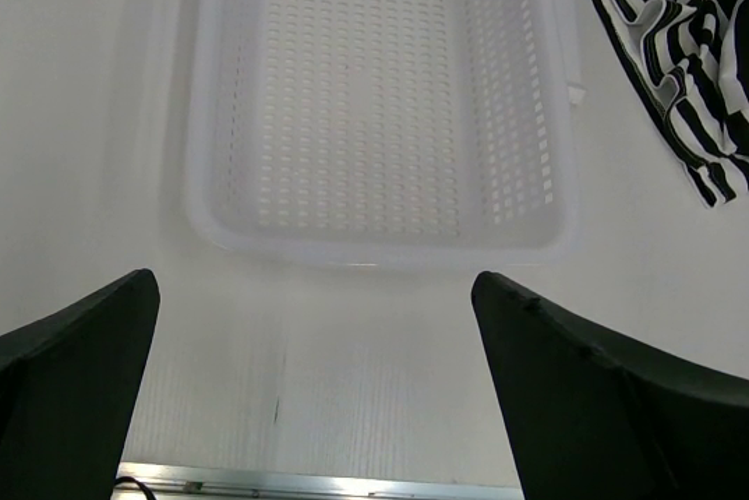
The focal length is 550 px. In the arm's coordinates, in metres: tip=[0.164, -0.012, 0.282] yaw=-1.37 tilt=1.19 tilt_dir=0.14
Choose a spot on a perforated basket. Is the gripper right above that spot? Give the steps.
Perforated basket: pixel (378, 118)
Spot straight below the gripper: (269, 355)
Gap right in the picture ≈ 0.087 m
Gap up in the picture ≈ 0.204 m
Picture right, in the arm's axes = (cos(yaw), sin(yaw)) = (cos(-1.37), sin(-1.37)) = (0.199, -0.980)
Picture up, in the arm's axes = (-sin(yaw), cos(yaw)) = (0.980, 0.199)
Move = gap right * picture right + gap up * picture up = 0.087 * (0.199, -0.980) + 0.204 * (0.980, 0.199) = (0.217, -0.045) m
New position = tip + move = (0.164, -0.012) + (0.217, -0.045) = (0.381, -0.057) m
Length of the move = sqrt(0.217^2 + (-0.045)^2) = 0.222 m
Lined up (within 0.02 m)? 0.222 >= 0.02, so no
